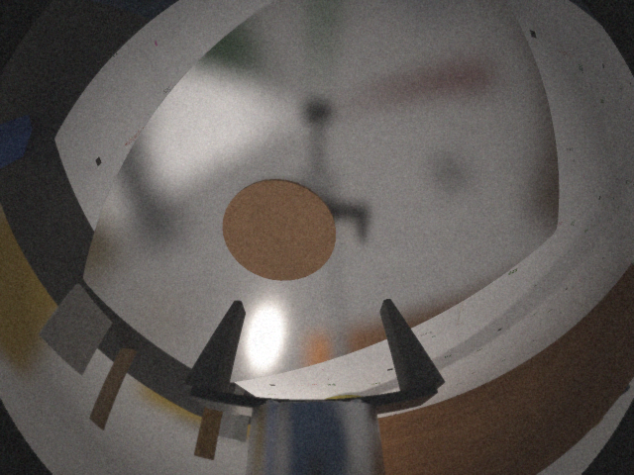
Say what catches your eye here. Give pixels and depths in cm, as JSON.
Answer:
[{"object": "coaster", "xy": [279, 230], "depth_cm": 15.8}]

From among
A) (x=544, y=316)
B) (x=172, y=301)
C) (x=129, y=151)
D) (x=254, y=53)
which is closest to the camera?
(x=254, y=53)

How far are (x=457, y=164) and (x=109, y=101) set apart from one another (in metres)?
0.283

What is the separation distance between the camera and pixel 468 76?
0.322 ft

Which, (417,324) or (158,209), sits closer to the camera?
(158,209)

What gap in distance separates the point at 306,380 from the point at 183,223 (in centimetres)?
30.2

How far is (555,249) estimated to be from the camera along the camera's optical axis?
17.7 centimetres

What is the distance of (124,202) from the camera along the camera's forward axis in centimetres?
14.7

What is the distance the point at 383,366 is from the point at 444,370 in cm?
16.0

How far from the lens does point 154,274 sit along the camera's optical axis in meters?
0.190

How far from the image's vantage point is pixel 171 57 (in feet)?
0.302

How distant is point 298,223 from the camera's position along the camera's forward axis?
15.5cm

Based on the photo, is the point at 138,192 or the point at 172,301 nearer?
the point at 138,192

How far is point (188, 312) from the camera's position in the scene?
0.220 metres

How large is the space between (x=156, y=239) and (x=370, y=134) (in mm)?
200

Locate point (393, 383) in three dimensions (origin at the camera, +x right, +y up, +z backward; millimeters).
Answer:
(143, -272, -332)

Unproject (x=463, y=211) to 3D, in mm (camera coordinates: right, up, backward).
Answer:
(120, 21, -153)

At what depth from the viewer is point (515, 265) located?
18.6 cm
